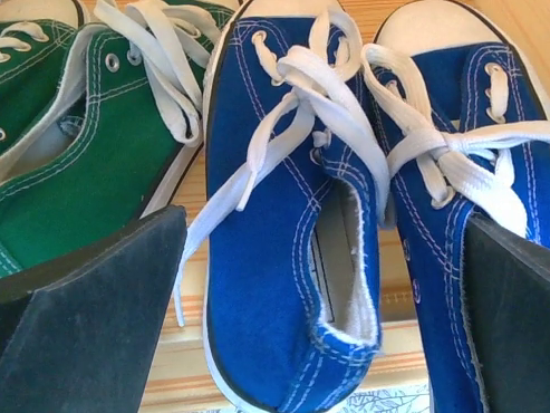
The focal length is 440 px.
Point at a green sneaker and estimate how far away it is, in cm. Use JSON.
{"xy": [136, 64], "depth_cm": 22.1}
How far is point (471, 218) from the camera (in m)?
0.132
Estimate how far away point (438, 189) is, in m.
0.143
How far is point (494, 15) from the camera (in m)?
0.323
